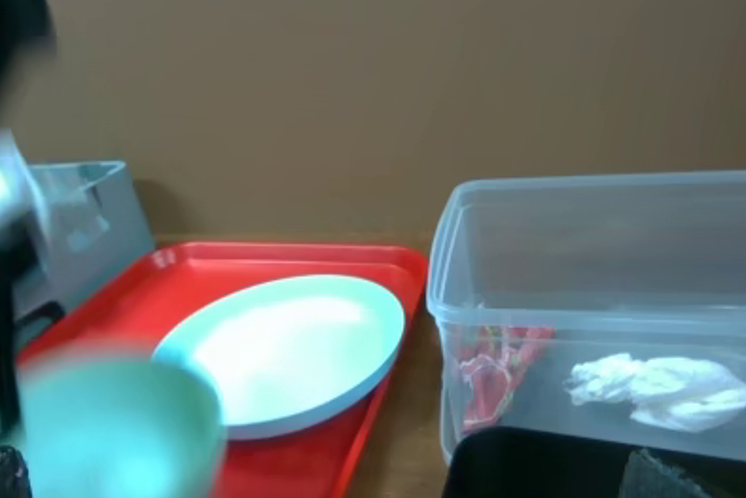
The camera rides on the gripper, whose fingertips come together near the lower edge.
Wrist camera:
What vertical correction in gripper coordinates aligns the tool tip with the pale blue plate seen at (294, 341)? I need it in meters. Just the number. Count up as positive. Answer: -0.186
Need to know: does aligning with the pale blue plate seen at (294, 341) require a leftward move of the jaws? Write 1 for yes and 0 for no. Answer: 1
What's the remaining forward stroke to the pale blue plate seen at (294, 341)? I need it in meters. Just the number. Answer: 0.329
